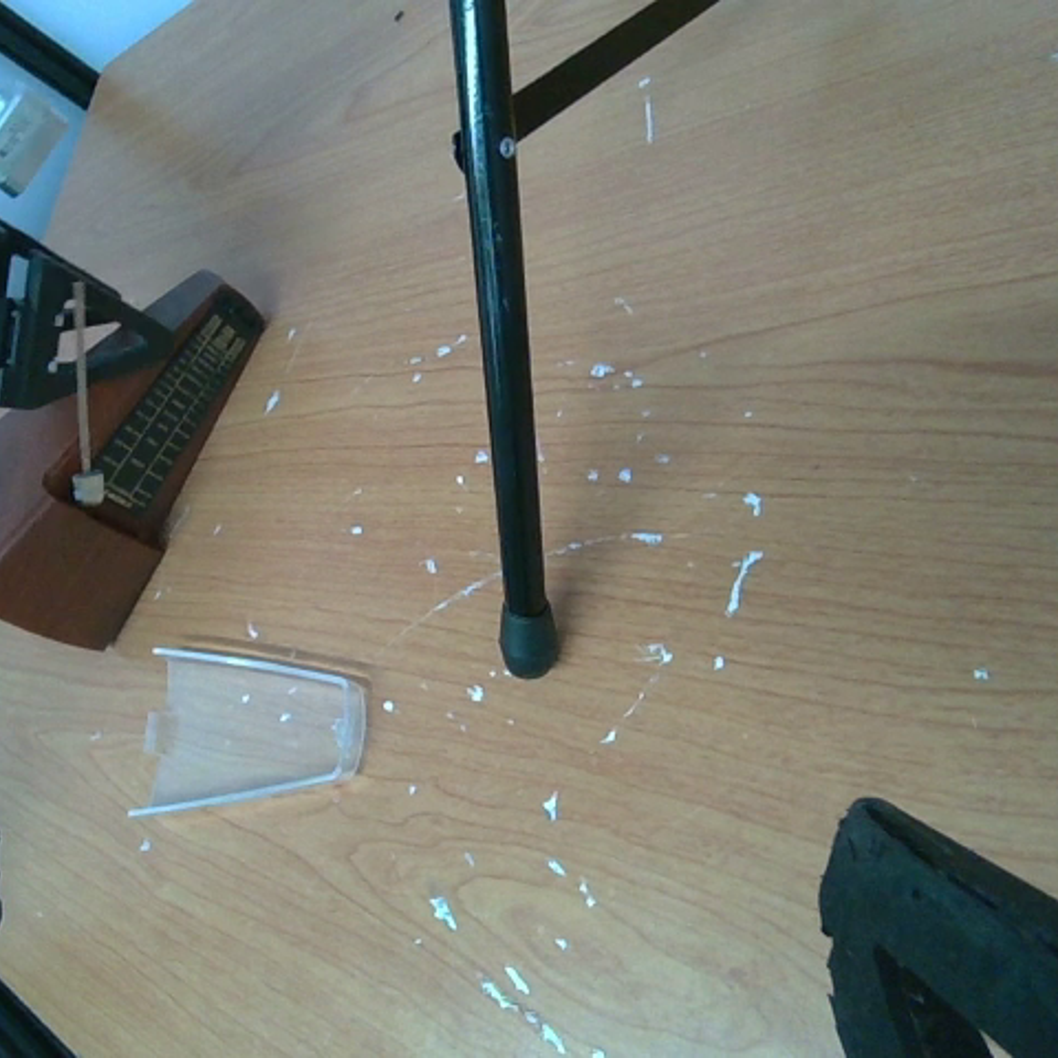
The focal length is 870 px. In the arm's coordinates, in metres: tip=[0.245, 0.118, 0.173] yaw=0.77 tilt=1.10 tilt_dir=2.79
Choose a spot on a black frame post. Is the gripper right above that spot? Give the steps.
Black frame post: pixel (519, 600)
Going straight down, the gripper lands at: (859, 880)
Offset right in the image ≈ -0.073 m
Offset up in the image ≈ 0.082 m
Image right, in the arm's axes = (cos(yaw), sin(yaw)) = (cos(0.77), sin(0.77)) = (0.718, 0.696)
Image up, in the arm's axes = (-sin(yaw), cos(yaw)) = (-0.696, 0.718)
Move = offset right · image right + offset up · image up = -0.073 · (0.718, 0.696) + 0.082 · (-0.696, 0.718) = (-0.109, 0.008) m
Target = tip + move = (0.245, 0.118) + (-0.109, 0.008) = (0.136, 0.126) m
Distance to move = √((-0.109)² + 0.008²) = 0.109 m
Lined up (within 0.02 m)? 0.109 ≥ 0.02, so no
